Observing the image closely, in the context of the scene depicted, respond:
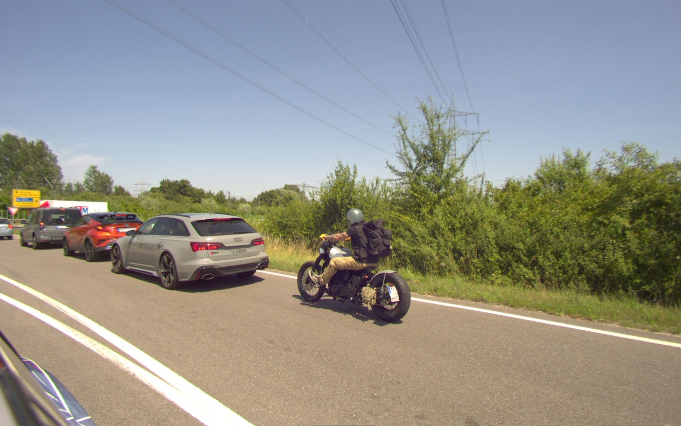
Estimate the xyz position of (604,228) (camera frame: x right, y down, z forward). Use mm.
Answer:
(5866, 350, 7713)

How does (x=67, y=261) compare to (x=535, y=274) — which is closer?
(x=535, y=274)

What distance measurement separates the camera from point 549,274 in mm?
7001

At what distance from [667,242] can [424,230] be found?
4.47m

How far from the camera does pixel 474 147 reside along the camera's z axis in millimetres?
8920

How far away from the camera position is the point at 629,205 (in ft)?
22.5

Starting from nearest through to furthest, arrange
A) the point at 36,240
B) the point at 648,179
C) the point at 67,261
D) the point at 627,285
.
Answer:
the point at 627,285 < the point at 648,179 < the point at 67,261 < the point at 36,240

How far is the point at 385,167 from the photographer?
10.5 metres

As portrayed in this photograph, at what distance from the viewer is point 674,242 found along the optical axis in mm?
5876

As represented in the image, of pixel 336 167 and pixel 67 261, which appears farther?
pixel 336 167

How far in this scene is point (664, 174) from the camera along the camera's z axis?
6.66 meters

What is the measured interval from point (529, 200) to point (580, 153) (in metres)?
4.95

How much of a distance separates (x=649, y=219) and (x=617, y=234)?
940mm

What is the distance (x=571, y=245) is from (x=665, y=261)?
52.3 inches

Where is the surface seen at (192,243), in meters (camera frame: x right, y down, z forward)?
(-2.68, 0.57, 6.61)

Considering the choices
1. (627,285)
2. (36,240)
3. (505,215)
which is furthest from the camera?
(36,240)

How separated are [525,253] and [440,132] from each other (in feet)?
12.9

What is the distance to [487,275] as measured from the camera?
24.9 feet

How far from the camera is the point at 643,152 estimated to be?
7162mm

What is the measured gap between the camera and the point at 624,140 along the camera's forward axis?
7.37 m

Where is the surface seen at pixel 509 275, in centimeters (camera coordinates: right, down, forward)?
(364, 129, 742)

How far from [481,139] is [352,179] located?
10.9 metres
